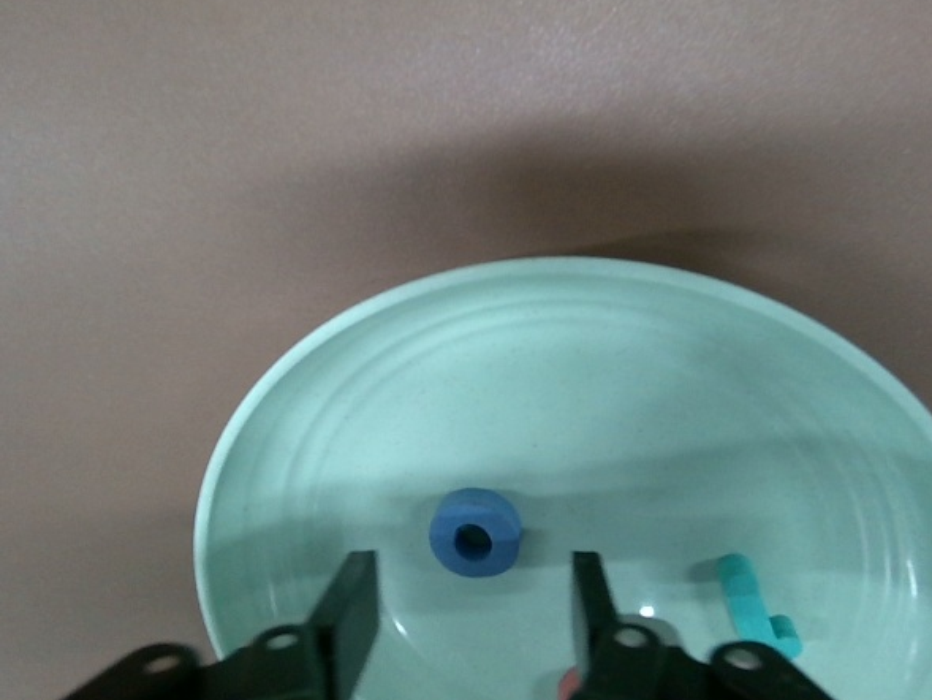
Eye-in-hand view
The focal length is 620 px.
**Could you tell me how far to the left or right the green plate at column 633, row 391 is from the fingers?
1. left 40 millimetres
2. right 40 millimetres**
2

